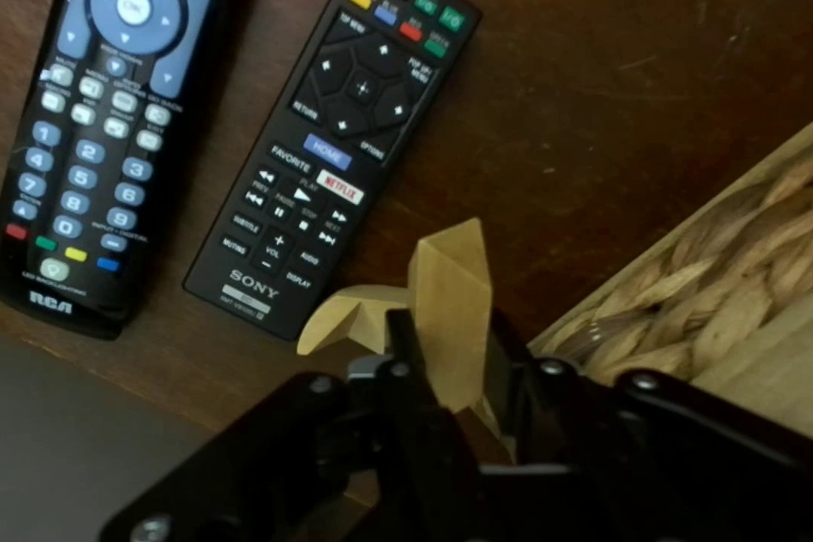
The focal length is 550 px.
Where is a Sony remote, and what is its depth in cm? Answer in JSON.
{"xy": [321, 165], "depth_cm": 18.5}
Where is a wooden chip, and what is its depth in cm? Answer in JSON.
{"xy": [449, 301], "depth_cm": 15.8}
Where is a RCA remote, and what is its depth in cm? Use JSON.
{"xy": [89, 165], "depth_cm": 17.2}
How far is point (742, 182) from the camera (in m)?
0.208
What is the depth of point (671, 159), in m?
0.207
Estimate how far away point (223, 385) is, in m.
0.223
